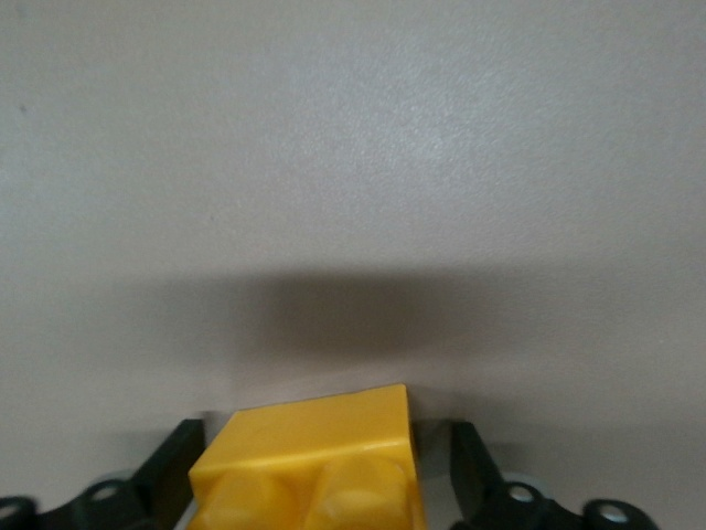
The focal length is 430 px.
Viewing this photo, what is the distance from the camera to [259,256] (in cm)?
14.4

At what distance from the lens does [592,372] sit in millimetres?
142

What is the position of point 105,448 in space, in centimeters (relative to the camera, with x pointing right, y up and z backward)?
(-9.3, -6.6, -15.7)

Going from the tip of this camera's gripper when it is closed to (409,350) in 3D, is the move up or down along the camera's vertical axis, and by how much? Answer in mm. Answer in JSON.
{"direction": "up", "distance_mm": 35}

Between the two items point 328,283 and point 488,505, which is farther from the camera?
point 328,283

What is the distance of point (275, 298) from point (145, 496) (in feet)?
0.218

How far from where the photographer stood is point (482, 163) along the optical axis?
13.6cm

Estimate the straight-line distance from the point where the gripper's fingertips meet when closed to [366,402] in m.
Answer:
0.033

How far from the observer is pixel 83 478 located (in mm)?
159

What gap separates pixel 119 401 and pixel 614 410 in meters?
0.174

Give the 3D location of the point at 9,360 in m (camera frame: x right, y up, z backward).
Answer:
(-0.127, -0.033, -0.155)

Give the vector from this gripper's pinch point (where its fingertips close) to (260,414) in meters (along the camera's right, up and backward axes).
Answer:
(-0.023, 0.012, 0.018)

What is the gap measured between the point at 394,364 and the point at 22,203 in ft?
0.460

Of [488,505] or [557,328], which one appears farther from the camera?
[557,328]

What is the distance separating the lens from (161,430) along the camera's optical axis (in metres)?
0.154

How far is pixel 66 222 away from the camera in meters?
0.147

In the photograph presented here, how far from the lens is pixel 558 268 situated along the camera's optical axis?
0.454ft

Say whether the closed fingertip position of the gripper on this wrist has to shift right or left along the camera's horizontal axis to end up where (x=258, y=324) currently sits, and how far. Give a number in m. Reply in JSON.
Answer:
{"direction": "left", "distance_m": 0.023}

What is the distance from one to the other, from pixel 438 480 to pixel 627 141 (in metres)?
0.129

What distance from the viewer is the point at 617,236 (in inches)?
5.36

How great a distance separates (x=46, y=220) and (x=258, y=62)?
0.091m

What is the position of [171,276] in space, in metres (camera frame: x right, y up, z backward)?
(-0.064, -0.002, -0.147)

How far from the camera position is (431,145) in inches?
5.36

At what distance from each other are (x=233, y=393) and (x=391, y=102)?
0.112 meters

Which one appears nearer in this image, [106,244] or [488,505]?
[488,505]
